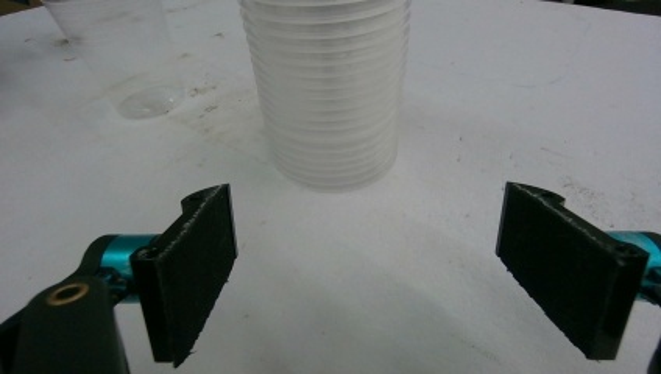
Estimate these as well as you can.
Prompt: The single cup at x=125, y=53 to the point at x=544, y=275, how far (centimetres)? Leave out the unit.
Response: 24.1

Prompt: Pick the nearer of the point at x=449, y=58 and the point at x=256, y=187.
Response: point at x=256, y=187

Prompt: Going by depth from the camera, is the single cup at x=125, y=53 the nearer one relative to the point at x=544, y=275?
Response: no

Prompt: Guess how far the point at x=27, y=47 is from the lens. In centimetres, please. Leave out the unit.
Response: 34.0

